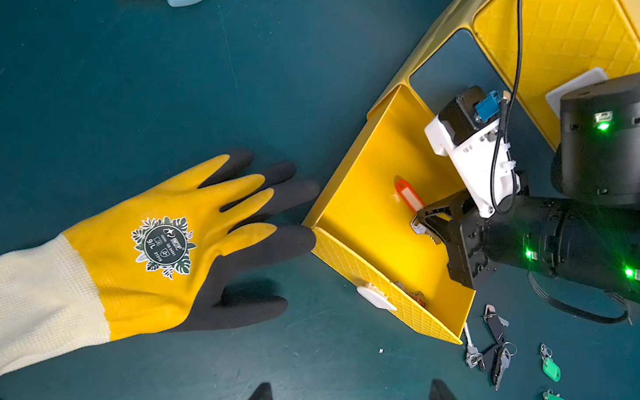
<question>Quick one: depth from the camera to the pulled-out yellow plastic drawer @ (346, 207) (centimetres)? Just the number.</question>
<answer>30.9</answer>
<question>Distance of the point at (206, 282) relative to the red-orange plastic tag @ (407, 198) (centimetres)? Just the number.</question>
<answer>21.8</answer>
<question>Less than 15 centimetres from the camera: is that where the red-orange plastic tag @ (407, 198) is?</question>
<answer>nope</answer>
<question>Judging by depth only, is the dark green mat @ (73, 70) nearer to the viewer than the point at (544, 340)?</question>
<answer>yep</answer>
